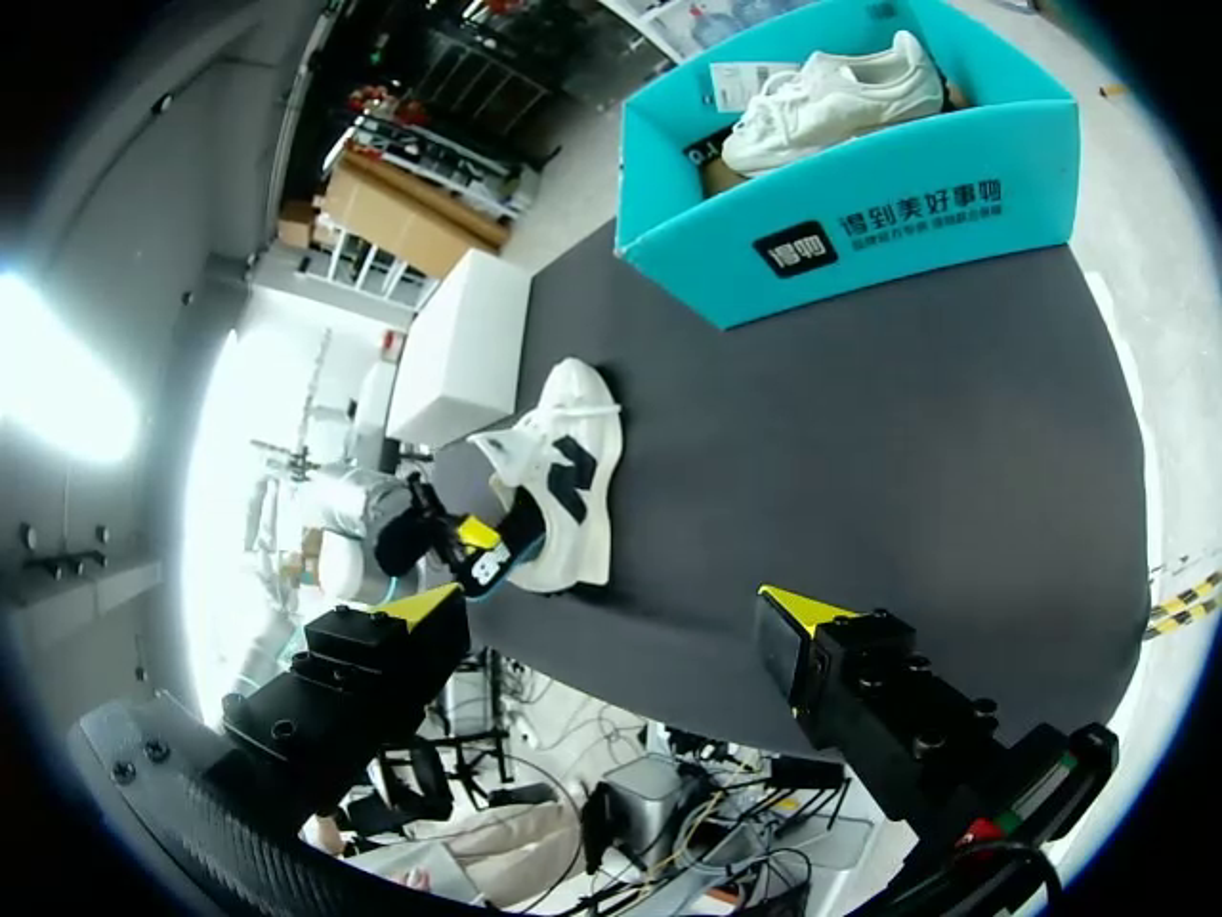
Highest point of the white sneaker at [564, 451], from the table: 0.134 m
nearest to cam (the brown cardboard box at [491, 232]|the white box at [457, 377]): The white box
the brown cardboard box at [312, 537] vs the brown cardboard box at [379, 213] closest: The brown cardboard box at [379, 213]
